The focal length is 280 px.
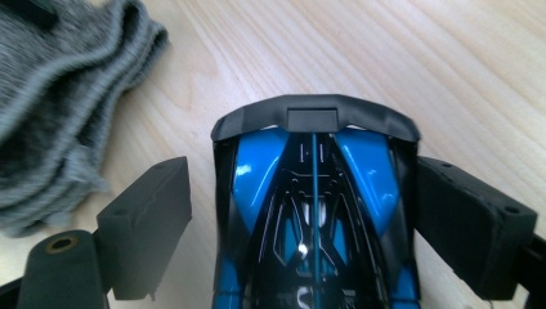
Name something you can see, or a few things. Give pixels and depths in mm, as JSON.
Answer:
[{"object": "car", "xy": [316, 213], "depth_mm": 76}]

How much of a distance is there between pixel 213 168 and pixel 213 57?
6.3 centimetres

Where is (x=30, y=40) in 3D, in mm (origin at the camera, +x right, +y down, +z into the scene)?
(-118, -55, 136)

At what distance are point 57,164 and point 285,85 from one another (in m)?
0.106

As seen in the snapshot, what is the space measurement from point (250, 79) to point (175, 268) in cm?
9.3

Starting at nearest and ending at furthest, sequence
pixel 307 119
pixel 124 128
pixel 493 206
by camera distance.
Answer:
pixel 493 206 → pixel 307 119 → pixel 124 128

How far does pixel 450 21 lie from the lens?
14.8 centimetres

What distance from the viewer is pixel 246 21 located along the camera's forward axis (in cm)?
15.7

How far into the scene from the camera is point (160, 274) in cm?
7.5

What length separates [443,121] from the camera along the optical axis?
0.418 ft

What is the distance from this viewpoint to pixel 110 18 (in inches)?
5.11

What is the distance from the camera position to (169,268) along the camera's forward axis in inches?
4.38

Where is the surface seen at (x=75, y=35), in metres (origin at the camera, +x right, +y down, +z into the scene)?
(-0.098, -0.059, 0.138)

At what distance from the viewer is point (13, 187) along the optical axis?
4.41 inches

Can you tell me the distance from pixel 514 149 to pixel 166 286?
0.156 metres

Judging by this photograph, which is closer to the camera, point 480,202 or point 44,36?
point 480,202

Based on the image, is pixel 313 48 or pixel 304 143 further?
pixel 313 48

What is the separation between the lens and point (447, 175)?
0.075 metres
